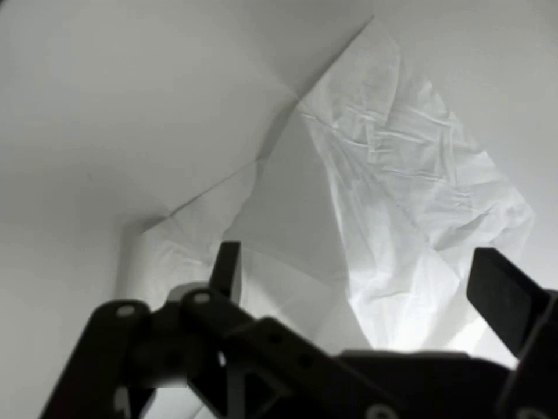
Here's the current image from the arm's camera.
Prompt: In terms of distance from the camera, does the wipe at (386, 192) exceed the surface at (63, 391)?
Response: yes

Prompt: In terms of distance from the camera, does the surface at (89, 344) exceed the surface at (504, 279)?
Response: no

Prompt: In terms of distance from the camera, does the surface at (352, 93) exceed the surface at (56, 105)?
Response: yes

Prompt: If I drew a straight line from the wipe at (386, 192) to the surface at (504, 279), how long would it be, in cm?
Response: 16.9

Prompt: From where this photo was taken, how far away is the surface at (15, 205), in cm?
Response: 21.3

